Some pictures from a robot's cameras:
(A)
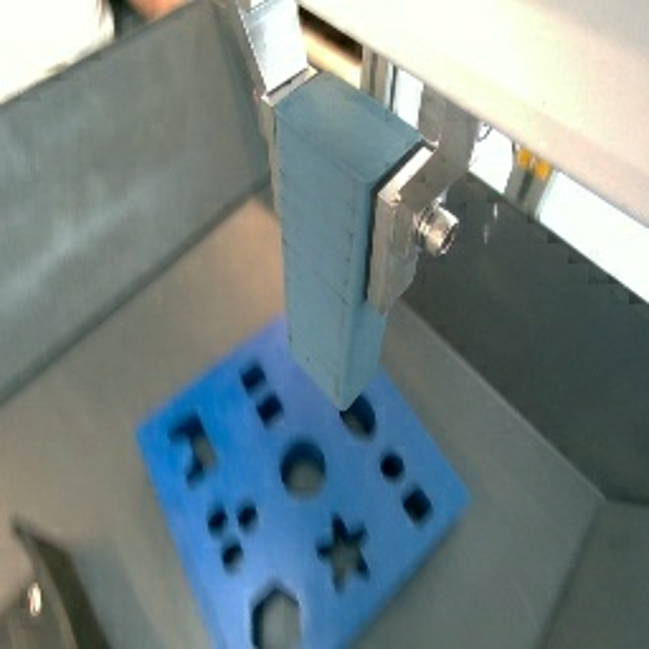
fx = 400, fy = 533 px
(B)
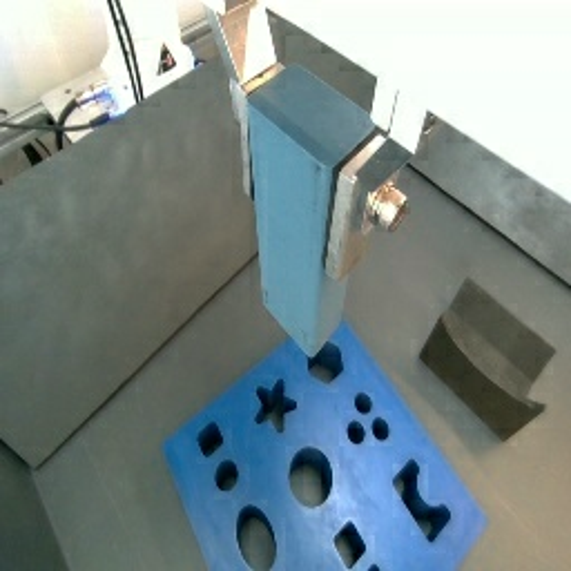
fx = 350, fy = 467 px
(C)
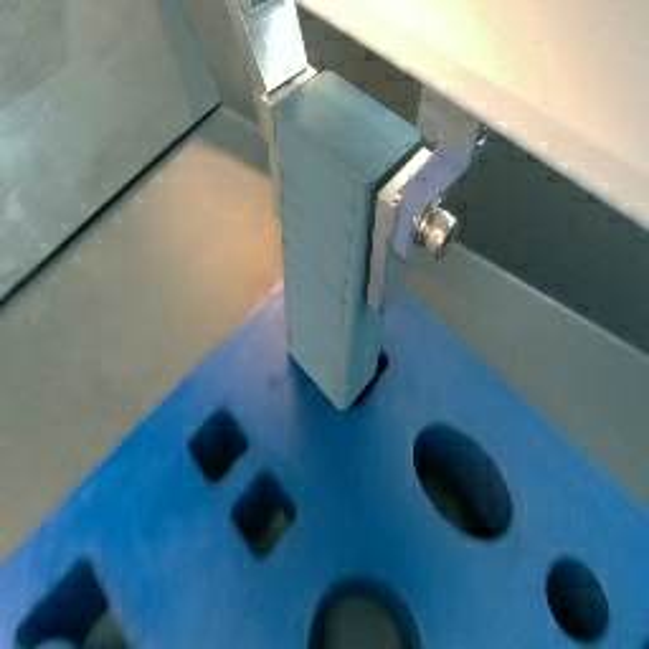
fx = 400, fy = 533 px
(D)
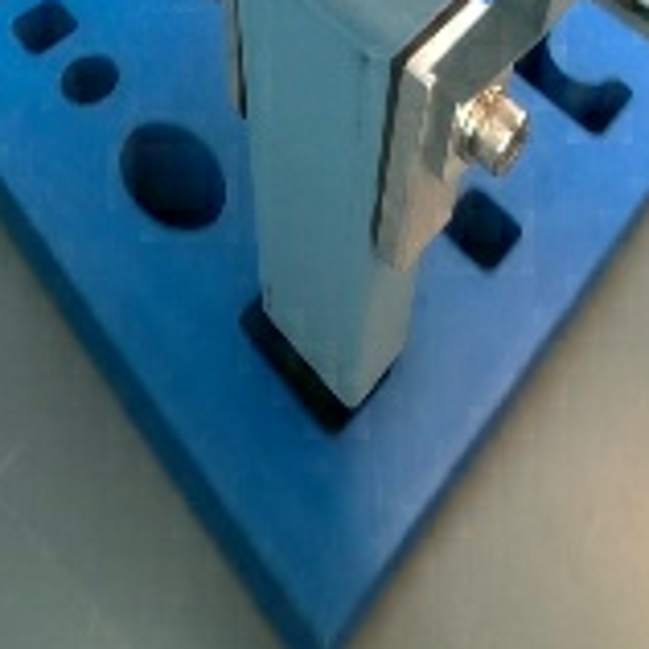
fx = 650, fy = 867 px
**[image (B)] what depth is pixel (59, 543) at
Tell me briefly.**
The distance between the lens and pixel (59, 543) is 13.9 inches.

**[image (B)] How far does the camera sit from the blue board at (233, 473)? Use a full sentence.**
From the look of it, the blue board at (233, 473) is 14.5 inches from the camera.

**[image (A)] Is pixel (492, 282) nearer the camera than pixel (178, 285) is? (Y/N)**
Y.

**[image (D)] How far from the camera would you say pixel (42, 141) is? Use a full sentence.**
From the look of it, pixel (42, 141) is 8.8 inches from the camera.

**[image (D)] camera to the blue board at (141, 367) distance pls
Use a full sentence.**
The z-distance from the camera to the blue board at (141, 367) is 7.5 inches.

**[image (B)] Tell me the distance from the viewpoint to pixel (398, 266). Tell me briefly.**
Pixel (398, 266) lies at roughly 20.7 inches from the camera.

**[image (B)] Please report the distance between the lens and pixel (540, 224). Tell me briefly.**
From the lens, pixel (540, 224) is about 20.3 inches away.

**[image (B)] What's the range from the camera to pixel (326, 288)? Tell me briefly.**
Pixel (326, 288) lies at roughly 6.1 inches from the camera.

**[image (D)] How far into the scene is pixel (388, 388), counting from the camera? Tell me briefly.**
Pixel (388, 388) sits 7.6 inches from the camera.

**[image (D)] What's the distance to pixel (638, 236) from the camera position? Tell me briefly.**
Pixel (638, 236) appears at a camera distance of 11.5 inches.

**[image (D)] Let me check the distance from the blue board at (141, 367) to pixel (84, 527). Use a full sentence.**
The Euclidean distance from the blue board at (141, 367) to pixel (84, 527) measures 2.3 inches.

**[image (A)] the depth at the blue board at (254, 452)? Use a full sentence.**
Relative to the camera, the blue board at (254, 452) sits at a depth of 14.6 inches.

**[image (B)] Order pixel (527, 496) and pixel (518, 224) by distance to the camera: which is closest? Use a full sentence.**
From the camera's viewpoint, the closer of pixel (527, 496) and pixel (518, 224) is pixel (527, 496).

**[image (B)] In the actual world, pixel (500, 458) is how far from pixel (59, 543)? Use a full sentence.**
Taking depth into account, pixel (500, 458) and pixel (59, 543) are 19.1 inches apart.

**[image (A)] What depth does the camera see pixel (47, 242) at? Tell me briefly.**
Pixel (47, 242) is at a depth of 18.4 inches.

